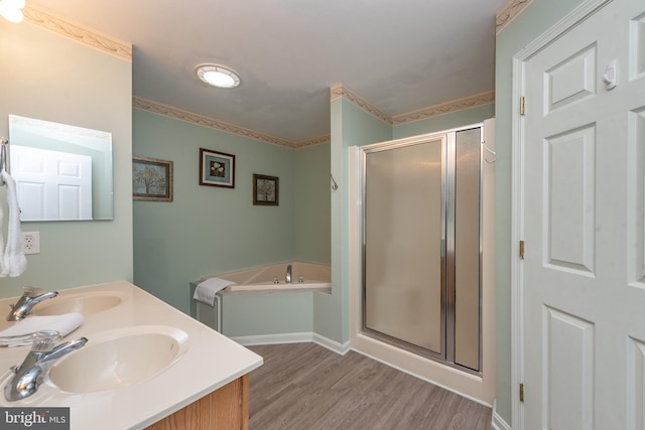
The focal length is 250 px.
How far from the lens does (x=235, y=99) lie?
2.37 m

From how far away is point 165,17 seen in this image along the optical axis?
1.40 meters

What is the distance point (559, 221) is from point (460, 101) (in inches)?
70.7

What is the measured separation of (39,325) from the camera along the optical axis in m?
0.89

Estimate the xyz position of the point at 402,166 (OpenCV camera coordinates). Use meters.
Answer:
(0.64, -0.39, 2.02)

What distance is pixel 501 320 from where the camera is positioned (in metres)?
1.33

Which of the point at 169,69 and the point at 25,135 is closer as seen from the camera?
the point at 25,135

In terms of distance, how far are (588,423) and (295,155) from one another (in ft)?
11.8

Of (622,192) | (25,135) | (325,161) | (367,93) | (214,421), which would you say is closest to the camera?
(214,421)

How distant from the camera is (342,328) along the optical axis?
86.5 inches

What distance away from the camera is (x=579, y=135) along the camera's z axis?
98 cm

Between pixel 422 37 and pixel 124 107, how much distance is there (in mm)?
1894

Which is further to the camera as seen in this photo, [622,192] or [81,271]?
[81,271]

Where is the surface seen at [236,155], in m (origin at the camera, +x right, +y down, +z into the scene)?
(-1.06, -0.73, 3.11)

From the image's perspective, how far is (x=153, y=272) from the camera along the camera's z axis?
2.48 meters

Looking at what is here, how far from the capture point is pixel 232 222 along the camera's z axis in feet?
10.2

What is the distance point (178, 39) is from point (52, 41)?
0.61 meters

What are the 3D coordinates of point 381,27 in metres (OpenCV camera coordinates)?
(0.35, -1.10, 1.48)

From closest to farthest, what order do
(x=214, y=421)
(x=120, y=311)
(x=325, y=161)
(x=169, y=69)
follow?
(x=214, y=421) → (x=120, y=311) → (x=169, y=69) → (x=325, y=161)

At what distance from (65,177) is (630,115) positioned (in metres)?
2.47

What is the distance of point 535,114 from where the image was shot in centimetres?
114

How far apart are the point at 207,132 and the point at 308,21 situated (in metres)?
1.88

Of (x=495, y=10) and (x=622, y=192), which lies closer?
(x=622, y=192)
